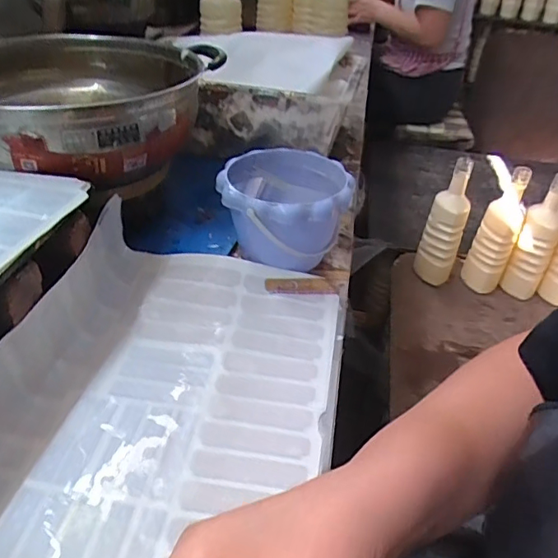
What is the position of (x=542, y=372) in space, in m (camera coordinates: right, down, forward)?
(0.164, 0.058, 0.316)

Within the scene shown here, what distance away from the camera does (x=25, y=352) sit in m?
0.43

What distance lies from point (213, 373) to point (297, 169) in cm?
30.2

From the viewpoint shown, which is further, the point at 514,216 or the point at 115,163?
the point at 514,216

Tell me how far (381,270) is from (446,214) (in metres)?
0.35

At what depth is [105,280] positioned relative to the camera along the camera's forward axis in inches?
22.02

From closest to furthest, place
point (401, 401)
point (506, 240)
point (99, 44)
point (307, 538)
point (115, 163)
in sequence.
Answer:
point (307, 538), point (115, 163), point (99, 44), point (401, 401), point (506, 240)

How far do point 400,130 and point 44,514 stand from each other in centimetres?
205.2

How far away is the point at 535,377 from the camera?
1.041 feet

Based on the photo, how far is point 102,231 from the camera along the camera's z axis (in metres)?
0.57

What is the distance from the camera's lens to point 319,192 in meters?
0.66

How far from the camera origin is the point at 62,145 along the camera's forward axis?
51.2cm

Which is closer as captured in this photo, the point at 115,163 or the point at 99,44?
the point at 115,163

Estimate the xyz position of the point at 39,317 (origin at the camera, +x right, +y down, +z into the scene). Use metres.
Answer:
(-0.213, 0.034, 0.454)

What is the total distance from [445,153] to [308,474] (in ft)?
5.74

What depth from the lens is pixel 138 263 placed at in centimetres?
62.3

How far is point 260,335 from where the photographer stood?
1.780 ft

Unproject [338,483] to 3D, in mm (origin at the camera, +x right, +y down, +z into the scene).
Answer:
(26, 90, 223)

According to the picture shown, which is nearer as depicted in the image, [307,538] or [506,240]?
[307,538]

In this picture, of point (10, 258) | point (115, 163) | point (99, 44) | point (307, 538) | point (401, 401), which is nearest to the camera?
point (307, 538)

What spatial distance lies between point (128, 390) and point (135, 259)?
0.20 meters

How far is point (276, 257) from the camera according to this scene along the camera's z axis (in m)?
0.60

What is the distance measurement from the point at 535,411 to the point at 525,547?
9.0 centimetres
